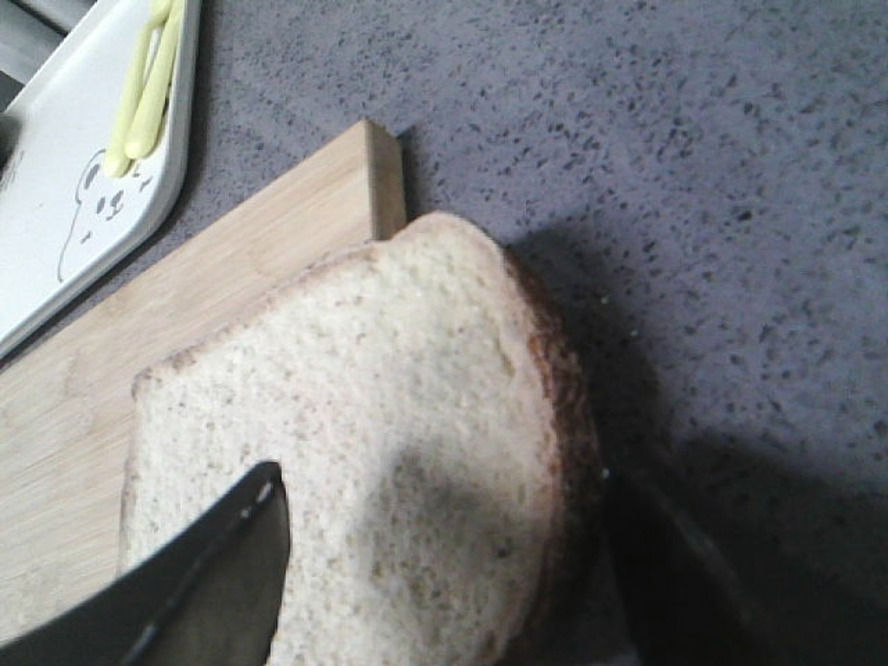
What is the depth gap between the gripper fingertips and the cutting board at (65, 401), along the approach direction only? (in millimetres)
153
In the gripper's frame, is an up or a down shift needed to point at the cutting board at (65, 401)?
down
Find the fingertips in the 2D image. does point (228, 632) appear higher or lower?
lower
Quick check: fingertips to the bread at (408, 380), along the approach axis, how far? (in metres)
0.030
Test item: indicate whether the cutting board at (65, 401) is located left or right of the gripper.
left
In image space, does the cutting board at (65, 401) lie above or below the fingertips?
above
